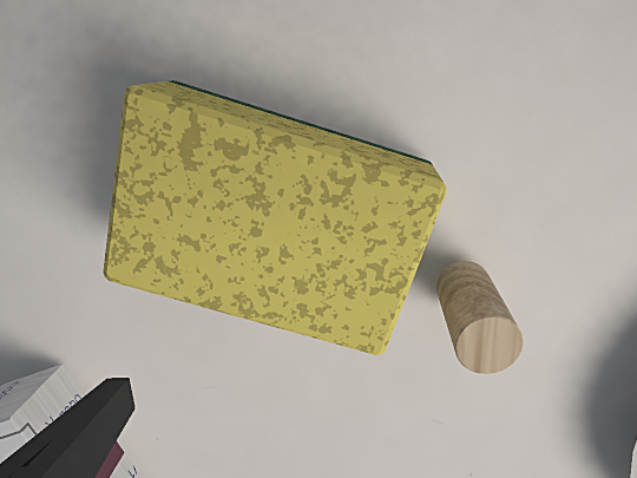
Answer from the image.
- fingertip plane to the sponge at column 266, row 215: 7 centimetres
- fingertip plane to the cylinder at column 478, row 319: 6 centimetres
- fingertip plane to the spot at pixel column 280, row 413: 11 centimetres
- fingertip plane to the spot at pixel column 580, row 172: 10 centimetres
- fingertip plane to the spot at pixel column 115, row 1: 10 centimetres
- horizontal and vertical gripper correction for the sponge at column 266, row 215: 4 centimetres left, then 2 centimetres up
